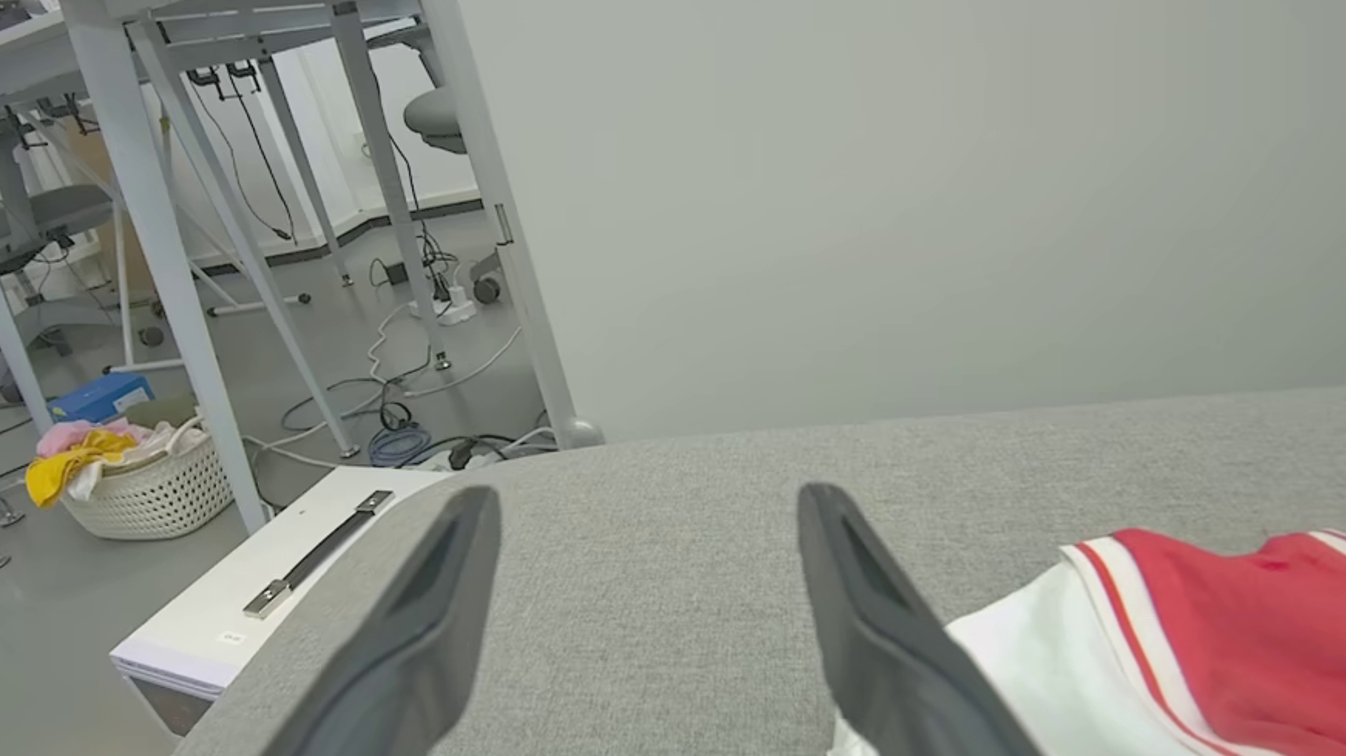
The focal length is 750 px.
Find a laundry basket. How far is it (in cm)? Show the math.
Pixel: (155, 502)
Endpoints: (137, 464), (157, 539)
Apparent size = √((157 − 137)² + (539 − 464)²) = 78 px
True size ≈ 13.1 cm
Depth = focal length × true size / apparent size = 750 × 13.1 / 78 = 126.0 cm
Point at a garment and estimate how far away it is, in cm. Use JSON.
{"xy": [1306, 710], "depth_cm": 18.8}
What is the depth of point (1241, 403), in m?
0.34
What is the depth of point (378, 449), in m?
1.37
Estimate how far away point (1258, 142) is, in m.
0.47
